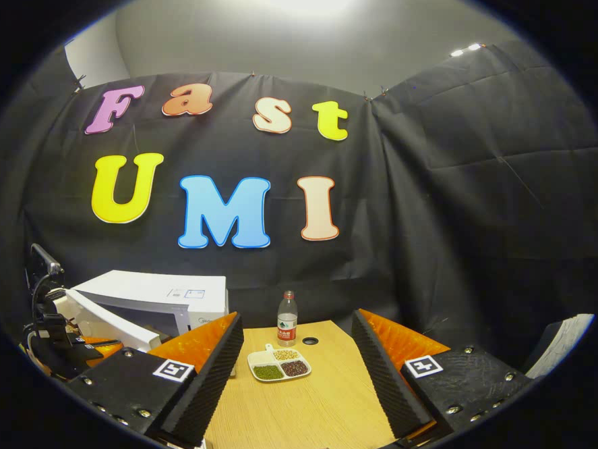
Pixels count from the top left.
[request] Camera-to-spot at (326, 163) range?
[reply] Roughly 93.9 cm.
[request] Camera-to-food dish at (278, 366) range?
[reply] Roughly 46.2 cm.
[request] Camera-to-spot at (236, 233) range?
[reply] Roughly 79.3 cm.
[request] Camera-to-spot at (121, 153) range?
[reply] Roughly 63.0 cm.
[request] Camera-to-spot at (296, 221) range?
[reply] Roughly 87.1 cm.
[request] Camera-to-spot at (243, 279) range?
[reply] Roughly 78.2 cm.
